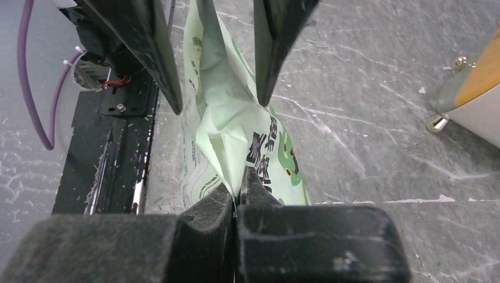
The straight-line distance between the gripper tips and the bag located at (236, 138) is 3.5 cm.
